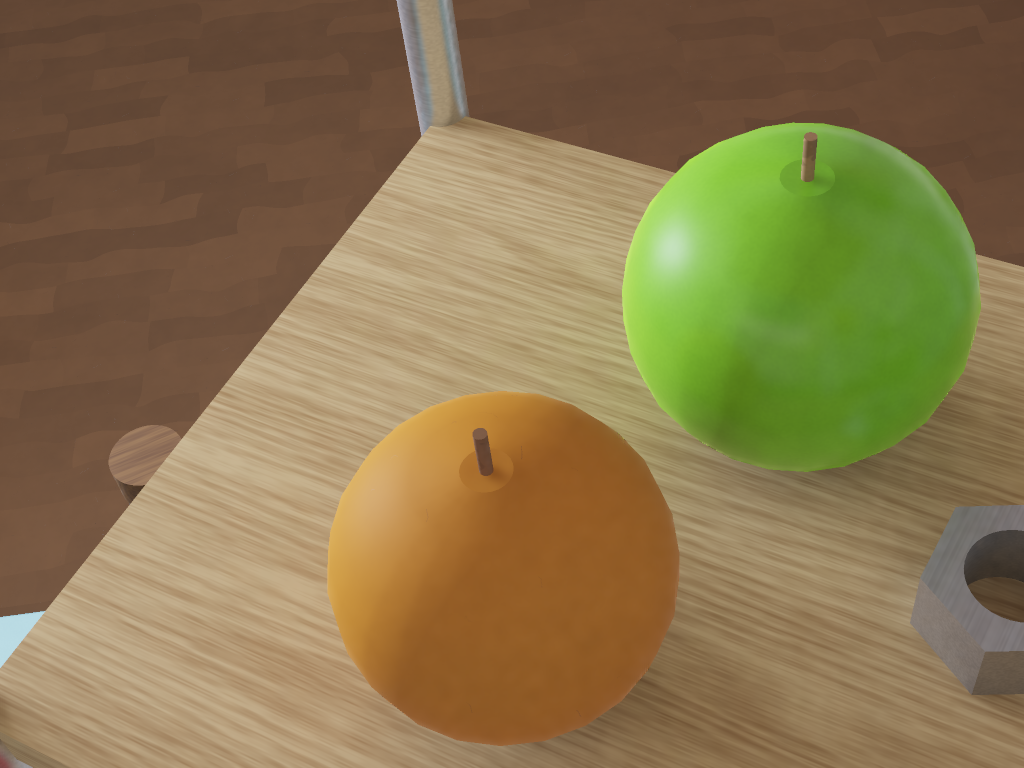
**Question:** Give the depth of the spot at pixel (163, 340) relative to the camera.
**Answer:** The range from the camera to the spot at pixel (163, 340) is 2.318 meters.

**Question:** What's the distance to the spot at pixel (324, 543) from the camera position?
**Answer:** In this image, the depth of the spot at pixel (324, 543) is roughly 0.315 meters.

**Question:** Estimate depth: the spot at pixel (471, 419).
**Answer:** In camera coordinates, the spot at pixel (471, 419) has a depth of 0.258 meters.

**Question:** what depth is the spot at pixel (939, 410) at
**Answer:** The camera is separated from the spot at pixel (939, 410) by 0.323 meters.

